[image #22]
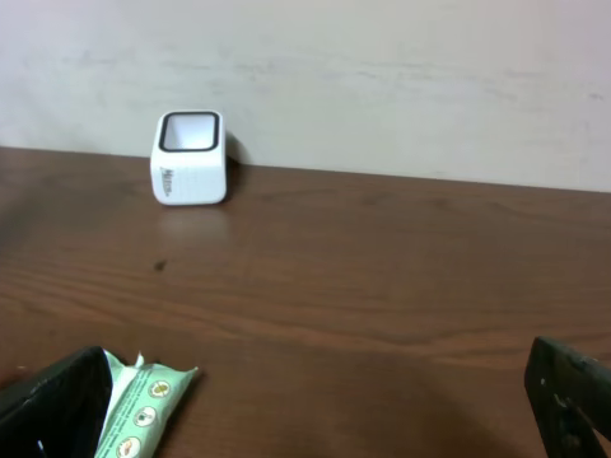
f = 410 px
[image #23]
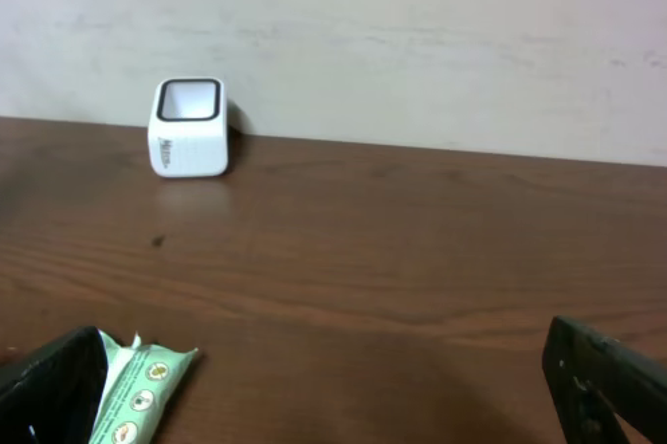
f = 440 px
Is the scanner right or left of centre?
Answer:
Left
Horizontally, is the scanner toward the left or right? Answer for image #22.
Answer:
Left
